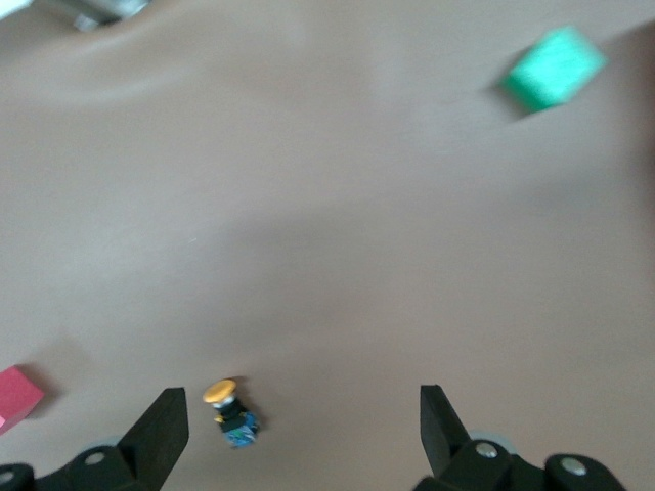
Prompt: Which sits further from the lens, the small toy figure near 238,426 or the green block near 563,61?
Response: The small toy figure.

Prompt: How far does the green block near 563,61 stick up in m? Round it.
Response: Approx. 0.05m.

